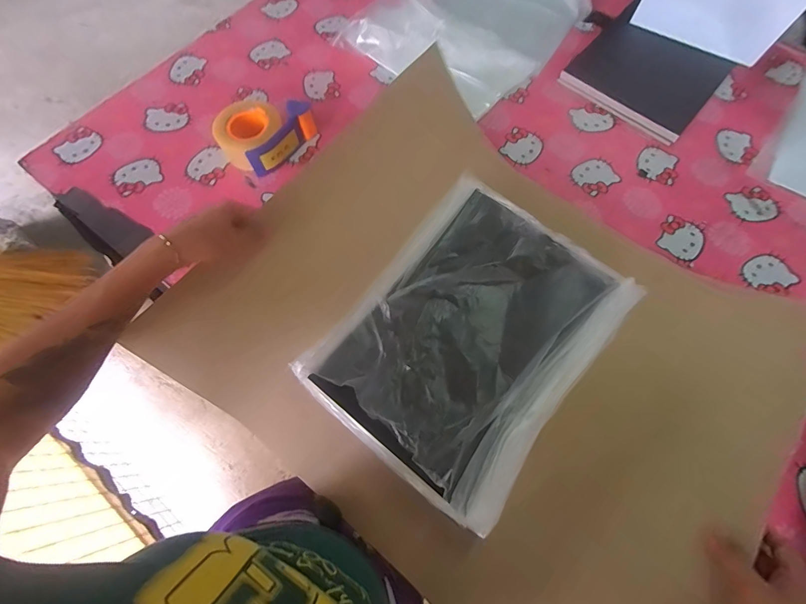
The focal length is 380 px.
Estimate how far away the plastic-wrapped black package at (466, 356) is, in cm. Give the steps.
Endpoints: (539, 221), (384, 464)
Actual size ≈ 38.1 cm
Apparent size = sqrt((539 - 384)^2 + (464 - 221)^2) = 288 px
Distance = focal length * actual size / apparent size = 380 * 38.1 / 288 = 50.3 cm
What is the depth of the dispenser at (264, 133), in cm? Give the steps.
Endpoints: (211, 132), (317, 132)
Actual size ≈ 18.7 cm
Apparent size = 317 - 211 = 106 px
Distance = focal length * actual size / apparent size = 380 * 18.7 / 106 = 67.0 cm
